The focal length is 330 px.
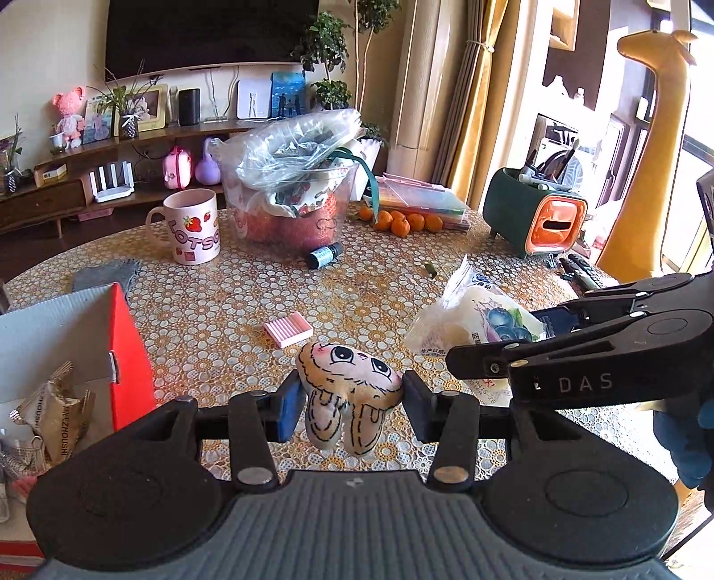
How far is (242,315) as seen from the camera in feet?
1.257

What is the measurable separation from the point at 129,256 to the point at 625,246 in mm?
1116

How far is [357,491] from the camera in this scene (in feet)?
0.185

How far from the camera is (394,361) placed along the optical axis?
0.351m

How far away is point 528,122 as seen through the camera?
1.441m

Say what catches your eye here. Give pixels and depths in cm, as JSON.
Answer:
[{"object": "green-orange desk organiser", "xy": [536, 214], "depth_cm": 51.2}, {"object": "red box", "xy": [127, 353], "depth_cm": 21.5}, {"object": "pink eraser", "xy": [288, 329], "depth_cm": 36.8}, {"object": "small dark bottle", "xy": [324, 255], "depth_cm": 46.9}, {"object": "pink mug", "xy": [192, 232], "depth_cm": 42.2}, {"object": "small plush rabbit toy", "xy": [353, 393], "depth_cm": 12.8}]

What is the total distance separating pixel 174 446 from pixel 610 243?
1009 mm

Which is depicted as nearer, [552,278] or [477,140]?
[552,278]

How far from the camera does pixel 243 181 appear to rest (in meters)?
0.419

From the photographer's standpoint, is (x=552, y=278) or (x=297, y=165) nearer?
(x=297, y=165)

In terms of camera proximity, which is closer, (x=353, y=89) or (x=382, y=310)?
(x=382, y=310)

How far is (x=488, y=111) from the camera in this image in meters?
1.457

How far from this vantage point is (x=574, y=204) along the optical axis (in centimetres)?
54.0

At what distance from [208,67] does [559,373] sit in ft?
6.617

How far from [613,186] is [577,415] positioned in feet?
9.020

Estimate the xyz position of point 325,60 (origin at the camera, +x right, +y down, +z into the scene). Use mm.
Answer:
(-146, -1226, 1417)

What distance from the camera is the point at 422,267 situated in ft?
1.689

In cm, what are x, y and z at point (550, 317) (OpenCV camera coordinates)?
(13.3, 1.4, 19.8)
